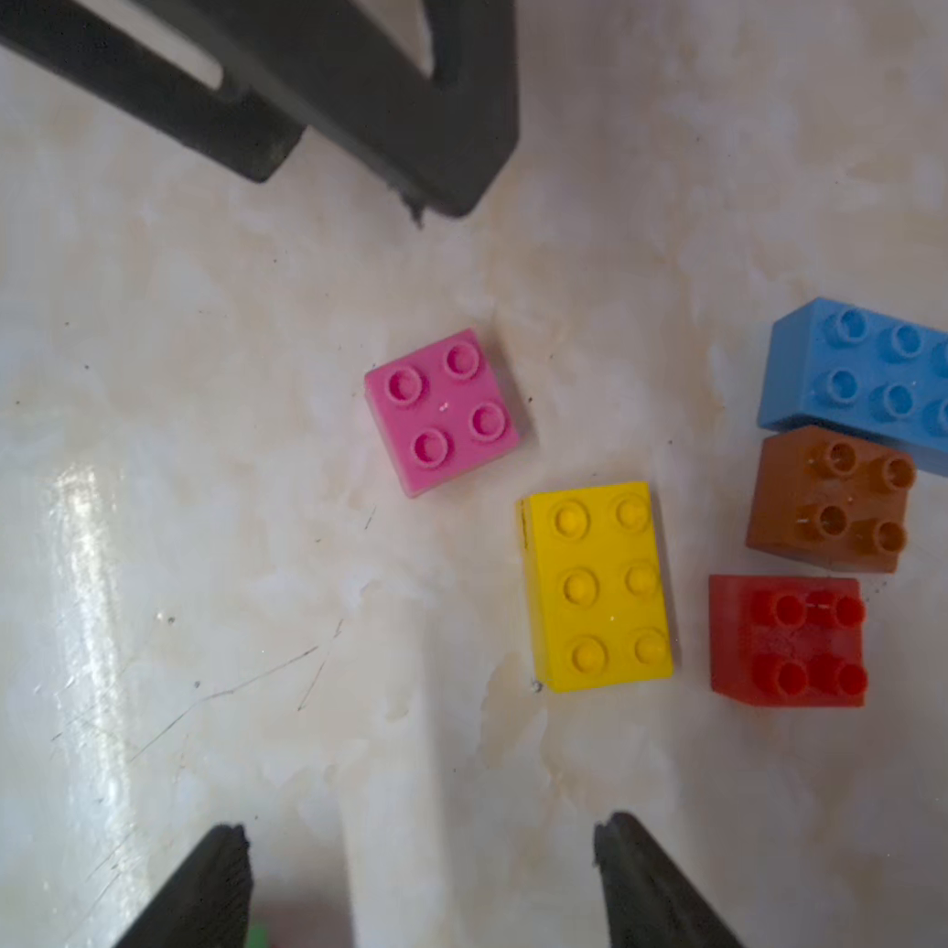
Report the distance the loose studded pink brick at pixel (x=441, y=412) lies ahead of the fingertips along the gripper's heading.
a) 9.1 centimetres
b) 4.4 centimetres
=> a
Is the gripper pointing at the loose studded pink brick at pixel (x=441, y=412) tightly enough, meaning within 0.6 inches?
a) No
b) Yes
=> a
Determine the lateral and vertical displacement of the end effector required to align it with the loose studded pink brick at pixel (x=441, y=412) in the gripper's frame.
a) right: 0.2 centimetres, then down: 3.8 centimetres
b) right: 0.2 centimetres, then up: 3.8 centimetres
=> b
